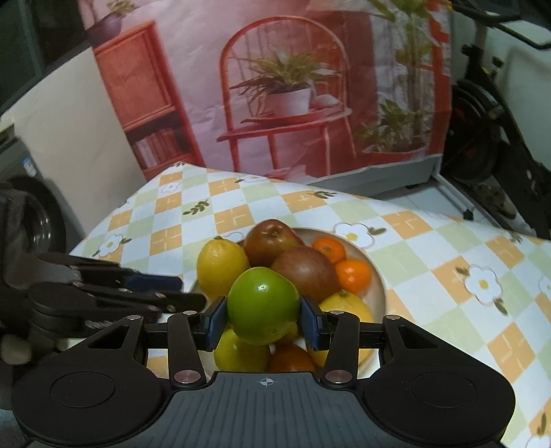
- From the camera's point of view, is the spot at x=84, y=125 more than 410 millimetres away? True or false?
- true
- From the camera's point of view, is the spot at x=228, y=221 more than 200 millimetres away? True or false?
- true
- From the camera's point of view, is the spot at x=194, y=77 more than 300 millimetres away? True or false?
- true
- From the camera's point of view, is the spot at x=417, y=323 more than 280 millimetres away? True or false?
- false
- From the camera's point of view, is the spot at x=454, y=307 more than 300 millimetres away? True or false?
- false
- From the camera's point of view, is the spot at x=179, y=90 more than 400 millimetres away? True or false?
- true
